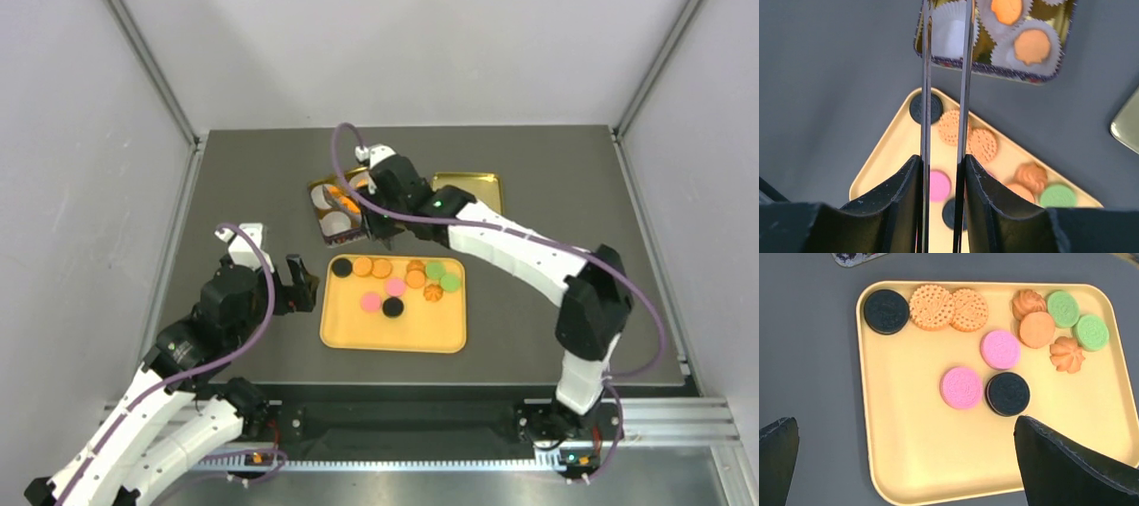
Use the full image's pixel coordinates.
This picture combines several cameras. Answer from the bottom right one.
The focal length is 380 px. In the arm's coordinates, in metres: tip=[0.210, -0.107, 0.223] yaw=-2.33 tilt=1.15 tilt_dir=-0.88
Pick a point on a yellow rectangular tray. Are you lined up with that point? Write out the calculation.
Yellow rectangular tray: at (909, 473)
Spot straight below the gripper: (851, 456)
Offset right in the picture ≈ 0.055 m
Offset up in the picture ≈ -0.016 m
Picture right, in the arm's axes = (cos(yaw), sin(yaw)) = (cos(-2.33), sin(-2.33)) = (-0.688, -0.725)
Picture up, in the arm's axes = (-sin(yaw), cos(yaw)) = (0.725, -0.688)
Move = offset right * picture right + offset up * picture up = 0.055 * (-0.688, -0.725) + (-0.016) * (0.725, -0.688) = (-0.049, -0.029) m
Target = tip + move = (0.210, -0.107) + (-0.049, -0.029) = (0.161, -0.136) m
Distance to move = sqrt((-0.049)^2 + (-0.029)^2) = 0.057 m
Lined up (within 0.02 m)? 0.057 >= 0.02, so no
